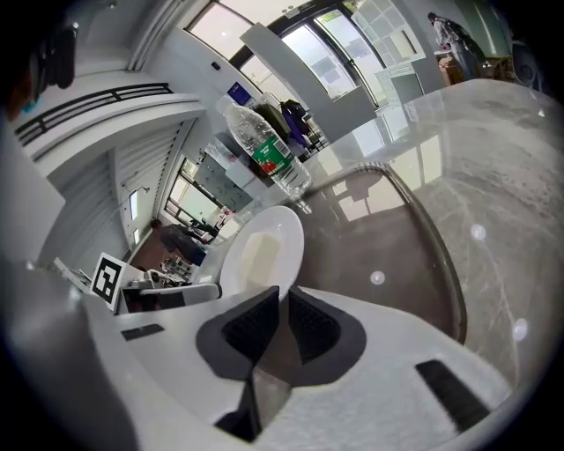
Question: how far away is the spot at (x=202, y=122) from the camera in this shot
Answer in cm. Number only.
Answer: 231.5

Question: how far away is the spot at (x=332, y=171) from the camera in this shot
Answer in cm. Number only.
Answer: 23.8

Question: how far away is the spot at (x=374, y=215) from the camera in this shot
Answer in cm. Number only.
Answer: 12.8

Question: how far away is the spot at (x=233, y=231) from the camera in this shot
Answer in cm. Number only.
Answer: 42.3

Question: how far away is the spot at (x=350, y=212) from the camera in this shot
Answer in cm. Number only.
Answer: 15.3

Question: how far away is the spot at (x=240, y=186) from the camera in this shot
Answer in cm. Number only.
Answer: 286.6

